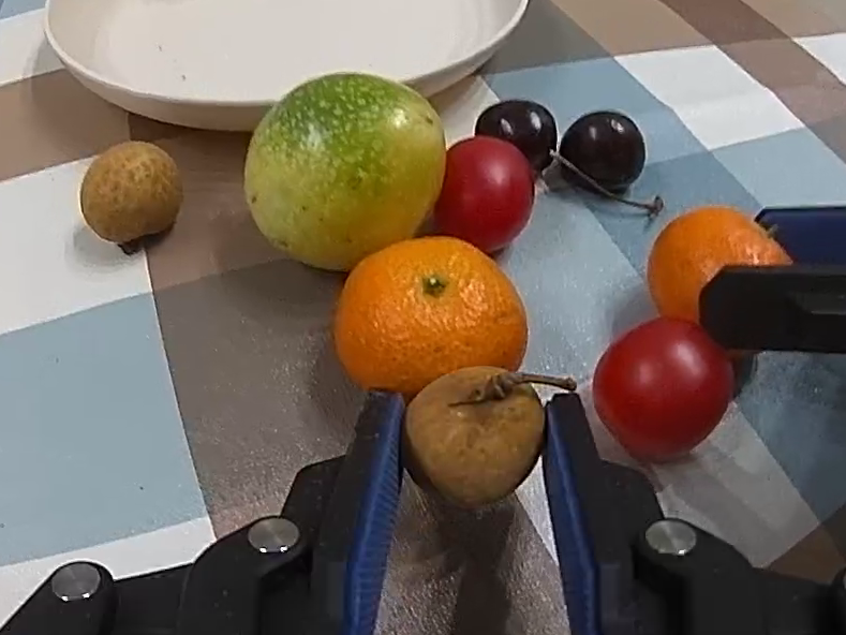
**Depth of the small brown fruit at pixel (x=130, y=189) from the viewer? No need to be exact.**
I'd estimate 18 centimeters.

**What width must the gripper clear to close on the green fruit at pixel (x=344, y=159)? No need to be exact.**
It's about 5 centimeters across.

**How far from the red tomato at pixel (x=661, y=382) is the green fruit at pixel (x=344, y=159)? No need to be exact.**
About 10 centimeters, straight-line.

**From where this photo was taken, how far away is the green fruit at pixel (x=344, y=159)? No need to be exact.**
17 centimeters, roughly.

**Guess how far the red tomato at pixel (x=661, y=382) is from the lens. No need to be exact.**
I'd say 16 centimeters.

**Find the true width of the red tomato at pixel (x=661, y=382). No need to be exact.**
3 centimeters, roughly.

